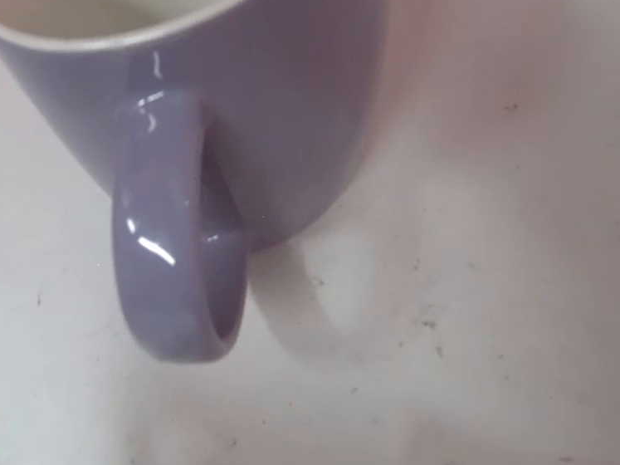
Depth reading at pixel (475, 188) (inches)?
Answer: approx. 6.4 in
Work out how far pixel (17, 403) is from the camera's viewpoint. (in inches)
Answer: approx. 5.6 in
Pick the nearer of pixel (501, 410) and pixel (275, 67).
Answer: pixel (275, 67)
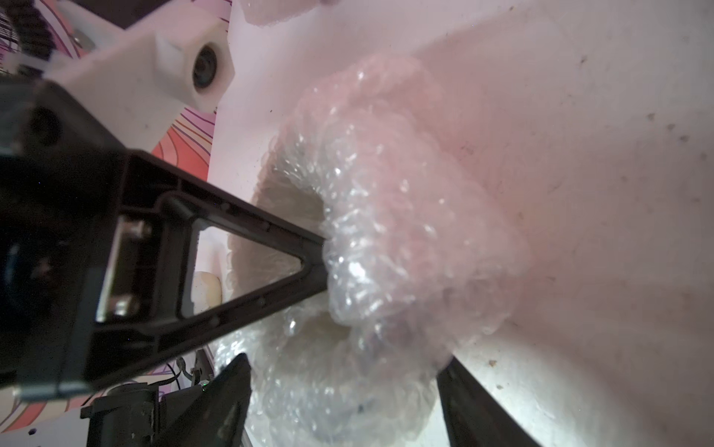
Depth reading at pixel (142, 30) (inches)?
Answer: approx. 3.8 in
Work out how far pixel (488, 349) is from the camera's viewpoint. (in inches)
Answer: approx. 4.8 in
Pick the nearer of pixel (528, 20) and pixel (637, 303).
Answer: pixel (637, 303)
